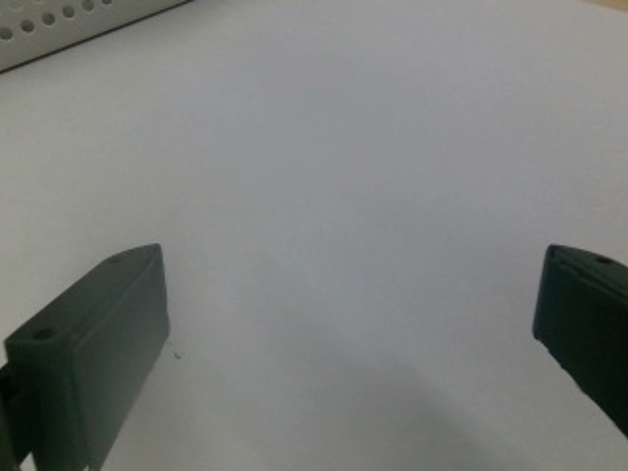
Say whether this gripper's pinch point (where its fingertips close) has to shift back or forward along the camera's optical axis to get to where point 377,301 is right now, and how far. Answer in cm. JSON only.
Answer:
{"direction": "forward", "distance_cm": 5.1}

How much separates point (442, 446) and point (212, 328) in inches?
3.46

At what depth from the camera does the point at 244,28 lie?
0.323m

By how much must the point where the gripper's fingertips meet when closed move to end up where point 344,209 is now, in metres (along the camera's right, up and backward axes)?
(0.006, 0.019, -0.083)

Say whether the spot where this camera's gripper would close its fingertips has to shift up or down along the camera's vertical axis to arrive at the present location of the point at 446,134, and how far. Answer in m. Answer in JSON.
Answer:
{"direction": "up", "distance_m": 0.060}

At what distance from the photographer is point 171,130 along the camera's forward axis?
0.796 ft

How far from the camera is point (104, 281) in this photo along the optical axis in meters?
0.077

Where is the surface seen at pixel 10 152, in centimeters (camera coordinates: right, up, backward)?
(-17.1, 4.7, -23.8)

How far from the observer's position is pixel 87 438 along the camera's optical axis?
0.062 meters

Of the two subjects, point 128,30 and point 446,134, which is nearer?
point 446,134

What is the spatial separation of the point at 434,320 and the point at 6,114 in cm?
28.2

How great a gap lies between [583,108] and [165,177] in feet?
0.746

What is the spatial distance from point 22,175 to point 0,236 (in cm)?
4.4

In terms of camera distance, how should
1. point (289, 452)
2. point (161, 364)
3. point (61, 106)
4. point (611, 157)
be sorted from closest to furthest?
point (289, 452) < point (161, 364) < point (611, 157) < point (61, 106)

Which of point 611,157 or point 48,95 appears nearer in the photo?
point 611,157

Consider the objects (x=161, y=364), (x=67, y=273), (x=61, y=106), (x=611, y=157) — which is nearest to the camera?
(x=161, y=364)

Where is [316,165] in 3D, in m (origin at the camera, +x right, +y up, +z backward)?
(0.002, 0.035, -0.216)

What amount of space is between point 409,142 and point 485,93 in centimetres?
6.5

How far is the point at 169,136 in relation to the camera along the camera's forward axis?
0.239 meters

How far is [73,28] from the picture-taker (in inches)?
12.36

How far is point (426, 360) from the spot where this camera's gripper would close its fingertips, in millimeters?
59

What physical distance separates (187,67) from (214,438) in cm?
24.2

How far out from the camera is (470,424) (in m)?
0.133

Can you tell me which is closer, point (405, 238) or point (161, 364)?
point (161, 364)

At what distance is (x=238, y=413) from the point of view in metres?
0.140

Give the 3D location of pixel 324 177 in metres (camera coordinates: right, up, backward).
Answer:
(0.005, 0.028, -0.210)

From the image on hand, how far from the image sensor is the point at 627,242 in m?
0.174
